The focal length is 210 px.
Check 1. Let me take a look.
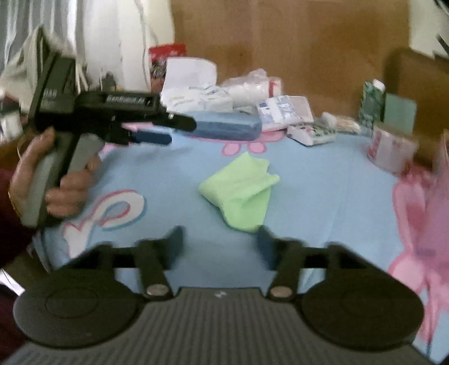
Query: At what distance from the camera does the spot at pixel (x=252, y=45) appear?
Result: 19.5 inches
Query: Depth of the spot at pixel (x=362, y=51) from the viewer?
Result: 13.0 inches
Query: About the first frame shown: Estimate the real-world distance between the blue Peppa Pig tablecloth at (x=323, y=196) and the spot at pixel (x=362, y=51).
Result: 16.1 inches
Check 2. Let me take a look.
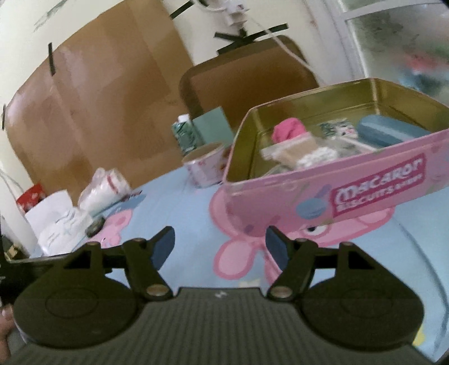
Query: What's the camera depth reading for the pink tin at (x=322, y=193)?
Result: 6.4 inches
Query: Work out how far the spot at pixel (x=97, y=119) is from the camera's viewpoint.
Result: 20.5 inches
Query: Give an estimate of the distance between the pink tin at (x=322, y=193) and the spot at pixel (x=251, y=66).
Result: 17.3 inches
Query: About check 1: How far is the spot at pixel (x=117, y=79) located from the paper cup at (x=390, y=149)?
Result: 34.9 inches
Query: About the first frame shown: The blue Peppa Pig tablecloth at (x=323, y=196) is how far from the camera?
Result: 7.7 inches
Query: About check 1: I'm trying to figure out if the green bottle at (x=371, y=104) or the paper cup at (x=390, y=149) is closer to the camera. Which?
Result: the paper cup
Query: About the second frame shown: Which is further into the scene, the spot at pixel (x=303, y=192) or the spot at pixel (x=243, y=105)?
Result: the spot at pixel (x=243, y=105)
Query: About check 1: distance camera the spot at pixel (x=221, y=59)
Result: 22.7 inches
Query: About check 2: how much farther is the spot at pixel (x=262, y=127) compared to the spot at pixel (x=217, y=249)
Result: 8.8 inches
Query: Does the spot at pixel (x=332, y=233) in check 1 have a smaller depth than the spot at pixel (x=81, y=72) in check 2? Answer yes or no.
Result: yes
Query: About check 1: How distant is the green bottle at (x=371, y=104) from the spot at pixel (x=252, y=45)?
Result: 14.0 inches
